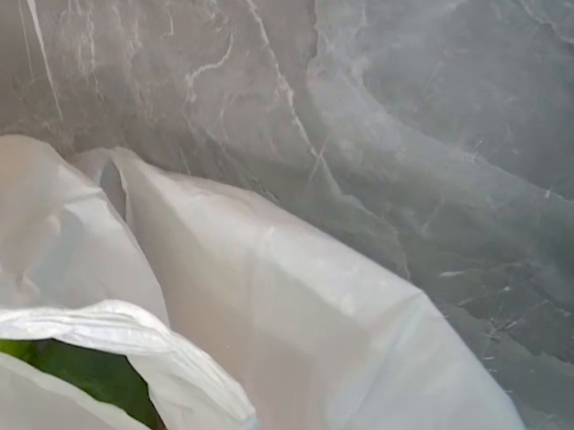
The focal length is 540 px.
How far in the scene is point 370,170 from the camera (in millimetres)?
333

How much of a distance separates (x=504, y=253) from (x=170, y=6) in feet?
0.796

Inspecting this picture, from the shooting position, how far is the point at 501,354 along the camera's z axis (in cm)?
30.3

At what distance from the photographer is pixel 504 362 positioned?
30.2 centimetres

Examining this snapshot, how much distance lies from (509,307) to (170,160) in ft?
0.656

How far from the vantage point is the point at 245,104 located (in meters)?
0.342

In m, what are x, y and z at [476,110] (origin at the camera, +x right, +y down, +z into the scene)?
(0.102, -0.052, 0.351)

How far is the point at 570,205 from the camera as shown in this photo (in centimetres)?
33.5

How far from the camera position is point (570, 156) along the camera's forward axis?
34.4cm

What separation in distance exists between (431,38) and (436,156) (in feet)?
0.233

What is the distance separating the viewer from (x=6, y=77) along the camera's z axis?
1.105ft

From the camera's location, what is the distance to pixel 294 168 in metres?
0.330

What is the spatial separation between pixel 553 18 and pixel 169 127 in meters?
0.231

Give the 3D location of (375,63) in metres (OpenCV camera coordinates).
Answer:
(0.047, -0.081, 0.357)

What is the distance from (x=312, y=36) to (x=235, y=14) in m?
0.050

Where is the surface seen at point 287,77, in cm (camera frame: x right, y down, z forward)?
(-0.4, -7.5, 35.0)

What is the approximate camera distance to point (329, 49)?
358mm

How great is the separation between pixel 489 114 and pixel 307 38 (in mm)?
113
